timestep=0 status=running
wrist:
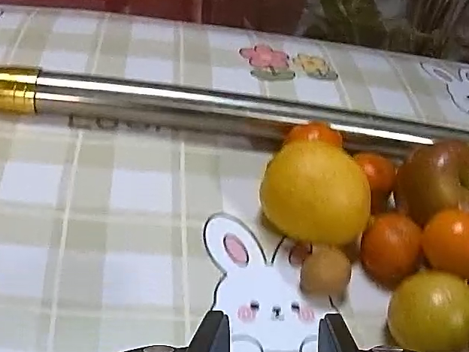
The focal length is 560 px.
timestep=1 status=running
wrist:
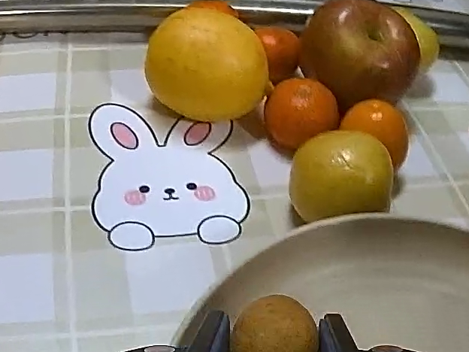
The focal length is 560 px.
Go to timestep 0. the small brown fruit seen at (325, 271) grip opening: 2.7 centimetres.
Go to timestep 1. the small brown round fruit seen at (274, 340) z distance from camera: 14.6 centimetres.
